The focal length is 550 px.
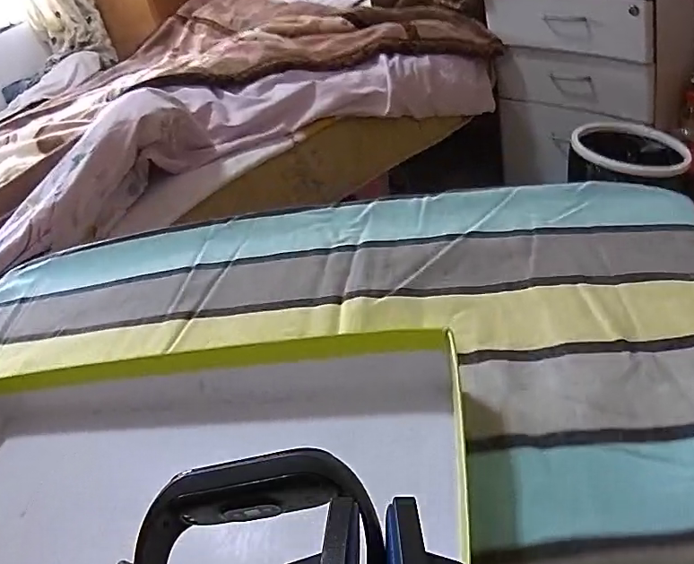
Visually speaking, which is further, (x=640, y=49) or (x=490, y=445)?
(x=640, y=49)

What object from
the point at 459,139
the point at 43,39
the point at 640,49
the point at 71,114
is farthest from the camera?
the point at 43,39

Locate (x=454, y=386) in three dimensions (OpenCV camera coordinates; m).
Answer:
(0.041, 0.039, 0.205)

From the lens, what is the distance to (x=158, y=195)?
0.837 meters

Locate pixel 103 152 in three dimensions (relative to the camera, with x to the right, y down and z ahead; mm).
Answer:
(-347, -196, 728)

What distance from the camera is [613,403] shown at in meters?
0.210

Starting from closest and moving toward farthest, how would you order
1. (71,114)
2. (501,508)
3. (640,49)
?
(501,508) < (640,49) < (71,114)

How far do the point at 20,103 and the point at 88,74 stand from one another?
0.355 m

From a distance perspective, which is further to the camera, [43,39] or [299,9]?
[43,39]

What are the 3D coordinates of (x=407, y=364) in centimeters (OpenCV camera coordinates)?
(2.5, 3.4, 23.0)

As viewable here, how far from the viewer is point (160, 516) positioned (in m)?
0.123

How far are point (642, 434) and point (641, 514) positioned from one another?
38 mm

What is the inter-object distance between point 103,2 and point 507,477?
292.4cm

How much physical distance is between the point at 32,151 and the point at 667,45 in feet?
4.805

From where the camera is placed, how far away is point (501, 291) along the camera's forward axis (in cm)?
28.6

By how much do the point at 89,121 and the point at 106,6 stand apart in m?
1.503

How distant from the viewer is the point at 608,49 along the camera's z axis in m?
0.978

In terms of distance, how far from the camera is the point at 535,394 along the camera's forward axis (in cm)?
22.5

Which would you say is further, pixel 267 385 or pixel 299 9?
pixel 299 9

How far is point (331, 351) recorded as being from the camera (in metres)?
0.235

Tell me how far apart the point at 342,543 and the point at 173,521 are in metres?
0.055

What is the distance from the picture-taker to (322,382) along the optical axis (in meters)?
0.240

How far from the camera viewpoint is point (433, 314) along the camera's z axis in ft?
0.929
